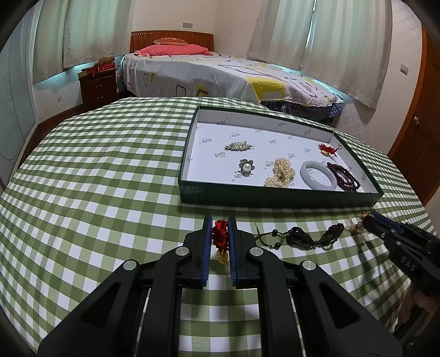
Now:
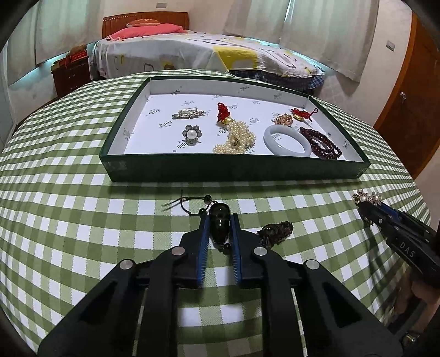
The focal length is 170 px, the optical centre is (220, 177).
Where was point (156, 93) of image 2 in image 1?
[203, 122]
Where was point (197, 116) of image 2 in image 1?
[245, 149]
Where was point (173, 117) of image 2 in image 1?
[226, 148]
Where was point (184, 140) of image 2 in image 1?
[239, 171]
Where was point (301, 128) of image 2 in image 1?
[328, 163]
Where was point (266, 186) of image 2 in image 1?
[305, 213]
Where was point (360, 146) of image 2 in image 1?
[375, 177]
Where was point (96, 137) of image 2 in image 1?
[154, 158]
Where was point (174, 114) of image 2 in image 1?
[226, 146]
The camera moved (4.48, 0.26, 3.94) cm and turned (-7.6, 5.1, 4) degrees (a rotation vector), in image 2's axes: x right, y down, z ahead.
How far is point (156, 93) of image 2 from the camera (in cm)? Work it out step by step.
Match in image 1: (203, 122)
Lens distortion: too large to triangulate
Depth by eye ≈ 26.4 cm
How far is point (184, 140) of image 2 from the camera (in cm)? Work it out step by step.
Match in image 1: (239, 171)
Lens distortion: small
With the camera's turn undone = (239, 171) rotated by (7.6, -5.1, -4) degrees = (223, 147)
Parallax in x = 223 − 184 = 39 px
Pixels from centre = 223 − 220 = 3 px
Depth = (focal length × move right − pixels from centre × move ahead) ÷ parallax = (170 × 4.48 − 3 × 3.94) ÷ 39 = (761.6 − 11.82) ÷ 39 = 749.78 ÷ 39 = 19.2 cm
